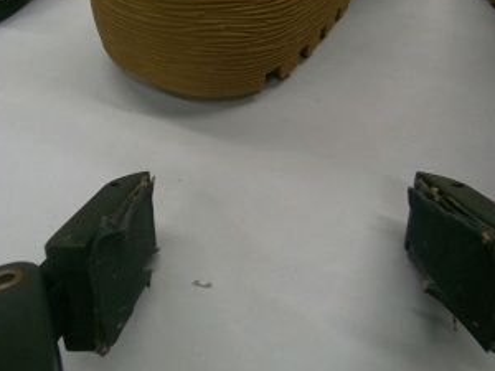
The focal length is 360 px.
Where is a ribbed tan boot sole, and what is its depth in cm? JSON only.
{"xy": [200, 33], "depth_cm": 11.4}
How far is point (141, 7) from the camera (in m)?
0.113
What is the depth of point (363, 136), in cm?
13.0
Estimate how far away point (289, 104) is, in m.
0.140
